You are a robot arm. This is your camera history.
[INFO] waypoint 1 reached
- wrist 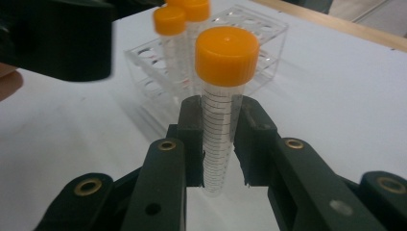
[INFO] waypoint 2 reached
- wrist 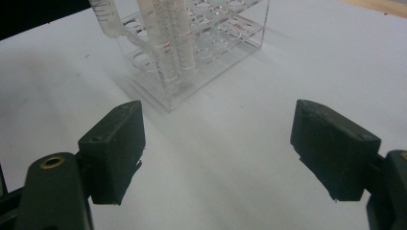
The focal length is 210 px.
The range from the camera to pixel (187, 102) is 0.227 m.
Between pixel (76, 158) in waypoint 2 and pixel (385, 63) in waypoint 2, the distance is 0.317 m.
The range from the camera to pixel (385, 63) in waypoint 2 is 0.242 m.
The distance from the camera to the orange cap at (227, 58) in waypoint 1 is 0.055 m.
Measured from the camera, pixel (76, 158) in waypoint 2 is 0.068 m away.
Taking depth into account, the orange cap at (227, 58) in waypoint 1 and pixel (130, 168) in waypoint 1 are 0.170 m apart.
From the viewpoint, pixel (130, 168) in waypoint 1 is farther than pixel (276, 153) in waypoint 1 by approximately 0.122 m.
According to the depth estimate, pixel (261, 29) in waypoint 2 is 0.258 m from the camera.
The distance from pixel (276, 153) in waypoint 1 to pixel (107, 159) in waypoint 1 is 0.178 m.
